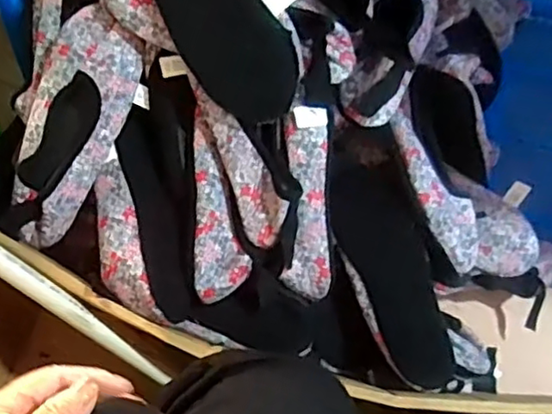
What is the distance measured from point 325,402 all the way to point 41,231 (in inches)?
13.63

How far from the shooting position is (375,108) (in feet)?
2.351

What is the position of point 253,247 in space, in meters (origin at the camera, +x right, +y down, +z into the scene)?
(-0.026, 0.044, 0.666)

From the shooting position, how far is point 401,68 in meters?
0.716

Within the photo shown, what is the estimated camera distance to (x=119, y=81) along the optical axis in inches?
25.60

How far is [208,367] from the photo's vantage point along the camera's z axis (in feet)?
1.671

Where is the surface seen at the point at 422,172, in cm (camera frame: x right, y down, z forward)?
(15.4, -3.3, 75.1)

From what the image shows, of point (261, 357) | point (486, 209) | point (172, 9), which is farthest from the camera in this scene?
point (486, 209)

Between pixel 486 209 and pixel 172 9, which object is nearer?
pixel 172 9

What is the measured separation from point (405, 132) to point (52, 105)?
38.7 cm

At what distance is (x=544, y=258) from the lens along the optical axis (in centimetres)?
94.5

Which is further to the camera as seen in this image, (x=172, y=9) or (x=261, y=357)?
(x=172, y=9)

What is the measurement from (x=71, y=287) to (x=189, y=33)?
10.70 inches

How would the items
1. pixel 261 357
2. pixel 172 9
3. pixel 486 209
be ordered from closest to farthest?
pixel 261 357 → pixel 172 9 → pixel 486 209

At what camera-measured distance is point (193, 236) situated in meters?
0.649

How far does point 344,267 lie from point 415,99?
221 mm

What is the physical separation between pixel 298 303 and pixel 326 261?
55 mm

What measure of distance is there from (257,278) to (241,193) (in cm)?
8.9

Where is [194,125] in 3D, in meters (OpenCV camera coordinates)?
(-0.087, -0.081, 0.666)

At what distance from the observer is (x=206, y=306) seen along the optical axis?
0.653m

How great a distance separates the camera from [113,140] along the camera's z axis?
66.7 cm

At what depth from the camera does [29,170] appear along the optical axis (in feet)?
2.108
